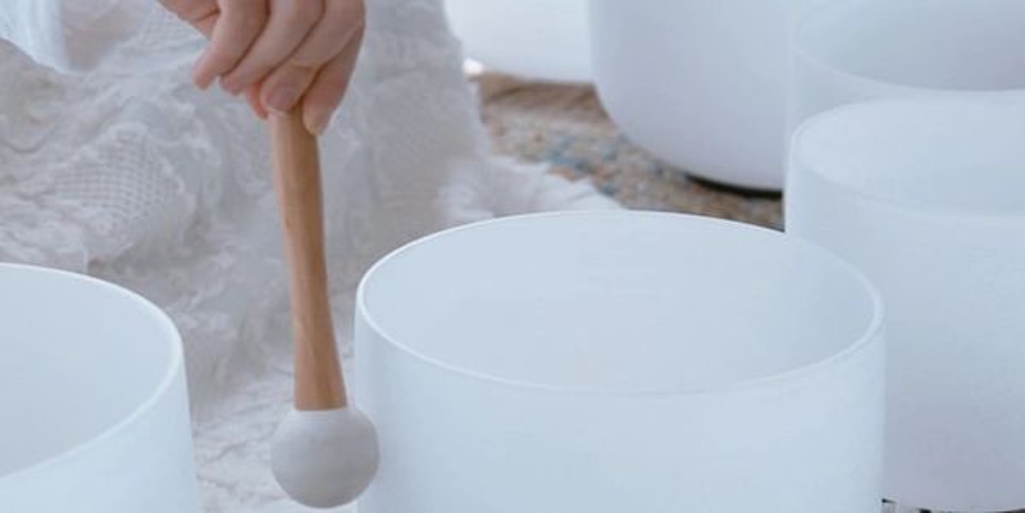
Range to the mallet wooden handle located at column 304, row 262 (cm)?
131.4 cm, roughly.
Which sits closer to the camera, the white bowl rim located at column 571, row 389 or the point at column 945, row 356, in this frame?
The white bowl rim located at column 571, row 389 sits closer.
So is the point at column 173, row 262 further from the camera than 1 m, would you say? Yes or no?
Yes
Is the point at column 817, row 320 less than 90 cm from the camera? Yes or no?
No
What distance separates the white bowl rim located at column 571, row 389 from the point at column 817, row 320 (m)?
About 0.201 m.
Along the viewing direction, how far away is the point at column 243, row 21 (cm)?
About 130.7 cm from the camera.
